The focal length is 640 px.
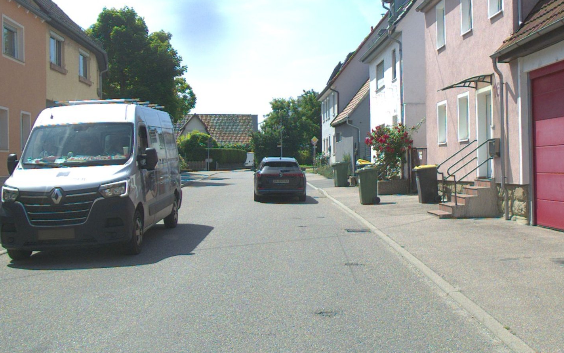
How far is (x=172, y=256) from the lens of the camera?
33.3ft

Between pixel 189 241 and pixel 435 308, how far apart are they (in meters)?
6.15

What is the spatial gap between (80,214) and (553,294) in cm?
699

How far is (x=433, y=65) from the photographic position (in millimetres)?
19230

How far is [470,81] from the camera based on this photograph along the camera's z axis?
14484mm

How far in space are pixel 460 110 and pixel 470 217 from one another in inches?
142

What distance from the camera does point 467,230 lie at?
40.6 feet

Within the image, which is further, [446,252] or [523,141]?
[523,141]

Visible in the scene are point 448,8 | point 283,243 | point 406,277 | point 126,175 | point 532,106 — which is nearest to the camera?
point 406,277

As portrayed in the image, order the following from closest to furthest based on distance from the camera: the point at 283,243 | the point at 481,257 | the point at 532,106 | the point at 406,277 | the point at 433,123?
1. the point at 406,277
2. the point at 481,257
3. the point at 283,243
4. the point at 532,106
5. the point at 433,123

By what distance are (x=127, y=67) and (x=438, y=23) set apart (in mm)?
23470

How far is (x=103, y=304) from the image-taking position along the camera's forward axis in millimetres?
6973

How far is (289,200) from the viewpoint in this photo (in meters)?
22.6

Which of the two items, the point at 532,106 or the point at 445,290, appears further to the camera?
the point at 532,106

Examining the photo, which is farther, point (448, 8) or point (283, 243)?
point (448, 8)

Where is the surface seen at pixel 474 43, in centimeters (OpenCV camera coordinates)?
(479, -316, 1564)

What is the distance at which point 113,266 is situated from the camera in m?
9.39

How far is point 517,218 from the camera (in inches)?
533

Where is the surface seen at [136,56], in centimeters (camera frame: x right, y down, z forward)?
(-847, -664, 3755)

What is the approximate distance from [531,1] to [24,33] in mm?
15610

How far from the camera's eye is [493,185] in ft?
47.3

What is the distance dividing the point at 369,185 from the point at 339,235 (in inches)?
278

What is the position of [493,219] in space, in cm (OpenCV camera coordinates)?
(462, 89, 1379)
